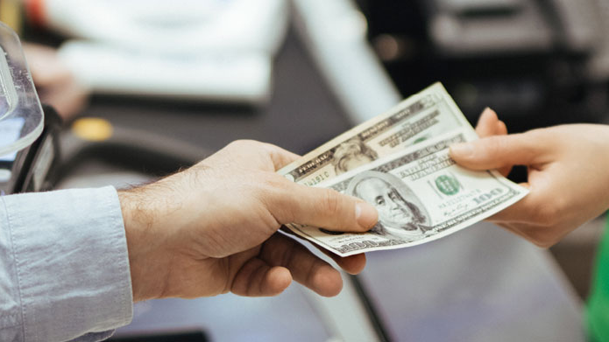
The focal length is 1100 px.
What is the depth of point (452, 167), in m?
0.348
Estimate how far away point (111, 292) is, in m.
0.295
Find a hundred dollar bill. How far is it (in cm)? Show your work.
Location: (414, 198)
Opposite edges: (288, 229), (525, 189)
Size in pixels = √((525 − 288)² + (229 − 189)²) = 240 px
True size ≈ 7.5 cm
Distance from the camera = focal length × true size / size in pixels = 1100 × 7.5 / 240 = 34.4 cm
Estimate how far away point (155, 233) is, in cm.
30.4
